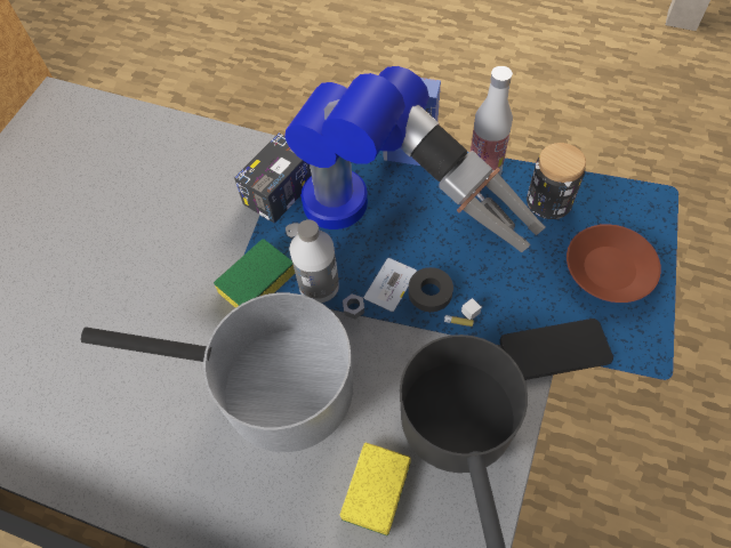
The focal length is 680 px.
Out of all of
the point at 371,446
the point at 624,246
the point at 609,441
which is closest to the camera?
the point at 371,446

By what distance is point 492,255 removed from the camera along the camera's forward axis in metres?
1.12

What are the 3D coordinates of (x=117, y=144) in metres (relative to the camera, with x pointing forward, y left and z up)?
(1.274, 0.468, 0.244)

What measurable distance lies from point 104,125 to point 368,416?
77.3 cm

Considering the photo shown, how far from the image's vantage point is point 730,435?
1.56m

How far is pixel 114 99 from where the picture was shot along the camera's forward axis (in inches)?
52.48

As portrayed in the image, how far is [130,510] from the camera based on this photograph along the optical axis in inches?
36.72

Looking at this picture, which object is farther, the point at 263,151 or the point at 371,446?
the point at 263,151

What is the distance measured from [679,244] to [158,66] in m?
1.71

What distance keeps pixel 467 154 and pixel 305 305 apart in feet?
1.08

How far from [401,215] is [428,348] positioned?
0.30 metres

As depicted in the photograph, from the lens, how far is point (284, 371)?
1.02m

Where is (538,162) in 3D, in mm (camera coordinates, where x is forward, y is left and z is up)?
(1086, -278, 179)

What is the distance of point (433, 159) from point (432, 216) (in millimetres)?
188

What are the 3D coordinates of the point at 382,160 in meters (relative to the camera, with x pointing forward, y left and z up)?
(1.227, -0.030, 0.206)

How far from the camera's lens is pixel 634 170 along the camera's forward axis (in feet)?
6.41

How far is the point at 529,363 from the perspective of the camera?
1009mm

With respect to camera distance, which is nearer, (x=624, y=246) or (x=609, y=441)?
(x=624, y=246)

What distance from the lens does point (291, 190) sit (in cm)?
115.6

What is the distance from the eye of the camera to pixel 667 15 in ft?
7.42

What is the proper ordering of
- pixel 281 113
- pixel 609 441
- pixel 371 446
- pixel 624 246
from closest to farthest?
1. pixel 371 446
2. pixel 624 246
3. pixel 609 441
4. pixel 281 113

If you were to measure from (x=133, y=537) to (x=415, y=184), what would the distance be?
2.333ft
